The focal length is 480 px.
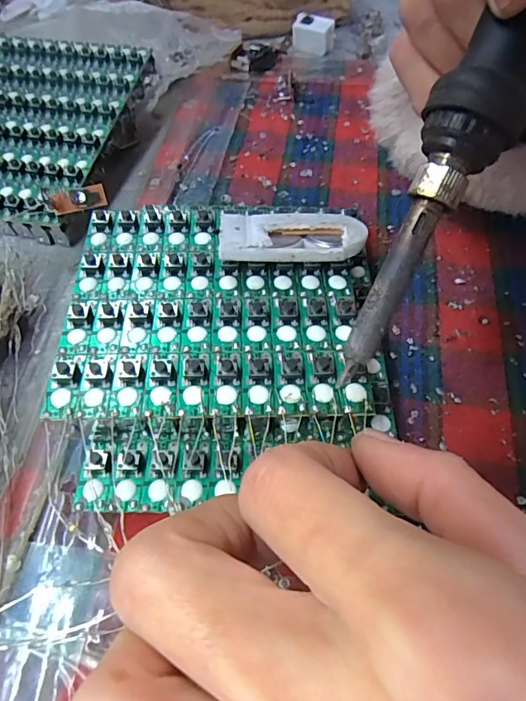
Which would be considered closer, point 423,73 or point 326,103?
point 423,73

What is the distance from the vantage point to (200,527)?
0.091 metres

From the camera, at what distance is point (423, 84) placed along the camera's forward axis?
0.482 ft

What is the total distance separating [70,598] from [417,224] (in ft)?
0.452

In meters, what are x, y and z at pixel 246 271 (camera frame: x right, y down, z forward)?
(-0.006, -0.028, 0.167)

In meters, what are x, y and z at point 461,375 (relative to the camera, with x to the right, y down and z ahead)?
(0.073, 0.009, 0.177)

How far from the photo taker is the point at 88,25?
26.2cm

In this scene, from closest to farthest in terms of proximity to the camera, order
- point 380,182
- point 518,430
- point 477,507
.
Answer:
point 477,507, point 518,430, point 380,182

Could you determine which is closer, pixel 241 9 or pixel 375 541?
pixel 375 541

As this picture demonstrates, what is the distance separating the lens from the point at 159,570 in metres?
0.079

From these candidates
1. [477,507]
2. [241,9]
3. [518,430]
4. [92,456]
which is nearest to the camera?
[477,507]

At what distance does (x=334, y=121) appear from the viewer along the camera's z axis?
0.278 meters

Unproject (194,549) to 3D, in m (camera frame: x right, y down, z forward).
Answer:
(-0.012, 0.035, 0.083)

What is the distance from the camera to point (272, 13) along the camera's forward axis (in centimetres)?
33.4

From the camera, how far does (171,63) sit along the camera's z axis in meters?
0.271

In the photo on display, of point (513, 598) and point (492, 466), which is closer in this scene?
point (513, 598)

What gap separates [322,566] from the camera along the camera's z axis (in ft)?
0.239

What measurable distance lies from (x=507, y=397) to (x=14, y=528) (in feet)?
0.553

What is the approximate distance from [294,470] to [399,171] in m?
0.198

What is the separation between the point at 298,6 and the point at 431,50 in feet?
0.828

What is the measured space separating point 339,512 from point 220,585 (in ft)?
0.075

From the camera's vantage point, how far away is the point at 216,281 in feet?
0.541

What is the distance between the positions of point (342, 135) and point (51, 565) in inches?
9.83
